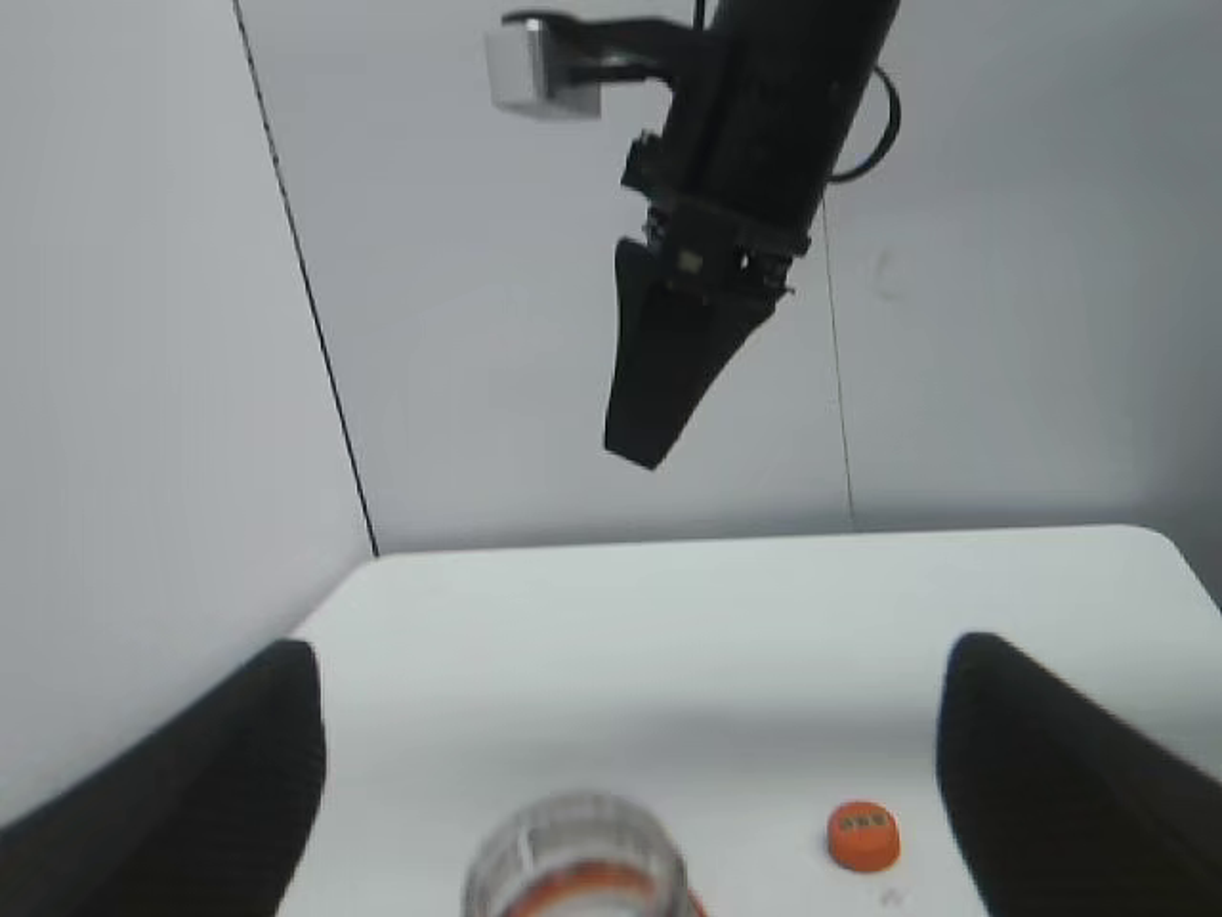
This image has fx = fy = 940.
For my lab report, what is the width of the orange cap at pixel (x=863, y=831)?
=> 1.1 inches.
